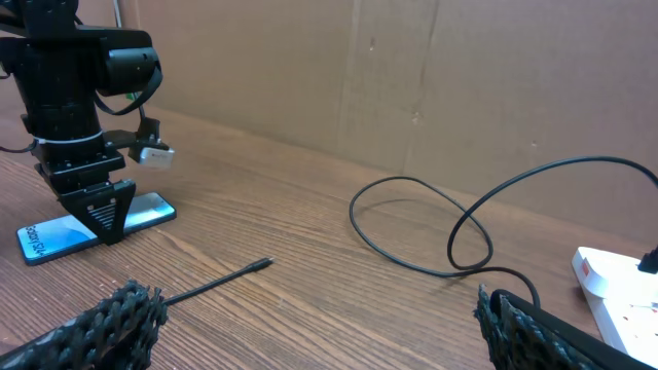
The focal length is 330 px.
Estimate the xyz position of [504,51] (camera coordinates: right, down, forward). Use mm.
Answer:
(265, -196, 492)

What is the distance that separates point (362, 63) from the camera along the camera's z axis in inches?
23.66

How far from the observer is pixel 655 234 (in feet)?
1.580

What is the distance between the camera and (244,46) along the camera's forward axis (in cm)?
72.2

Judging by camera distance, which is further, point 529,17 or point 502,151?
point 502,151

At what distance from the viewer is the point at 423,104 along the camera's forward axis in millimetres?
574

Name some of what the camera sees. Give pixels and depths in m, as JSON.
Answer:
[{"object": "cardboard wall", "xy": [411, 71], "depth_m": 0.564}]

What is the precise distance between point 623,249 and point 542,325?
544 millimetres

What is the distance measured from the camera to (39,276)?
32.8 centimetres

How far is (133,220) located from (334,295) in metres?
0.268

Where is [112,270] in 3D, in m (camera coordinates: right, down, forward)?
(-0.223, 0.091, 0.345)

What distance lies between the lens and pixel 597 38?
1.437 feet

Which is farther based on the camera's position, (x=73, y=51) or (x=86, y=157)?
(x=86, y=157)

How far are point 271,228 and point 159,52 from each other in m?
0.696

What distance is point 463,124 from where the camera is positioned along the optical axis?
1.819 feet

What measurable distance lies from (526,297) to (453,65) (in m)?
0.357

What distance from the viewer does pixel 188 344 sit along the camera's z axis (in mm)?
276

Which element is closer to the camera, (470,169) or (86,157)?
(86,157)
